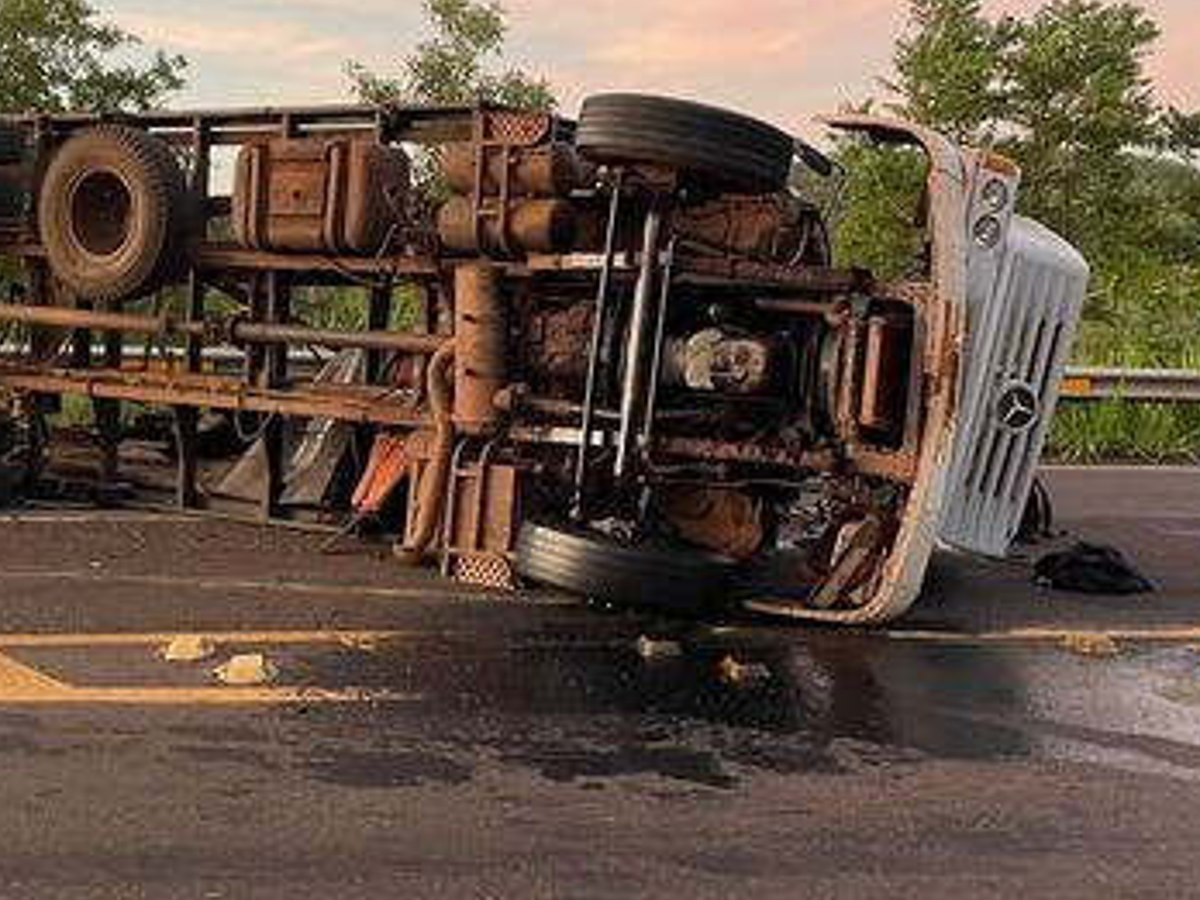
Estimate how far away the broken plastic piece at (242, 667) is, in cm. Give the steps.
Edge pixels: (214, 671), (278, 671)
True size: about 22.0 cm
Size in the image = 278 - 214 = 64 px
Focal length: about 1520 px
Distance = focal length * true size / size in the image = 1520 * 22.0 / 64 = 522.5 cm
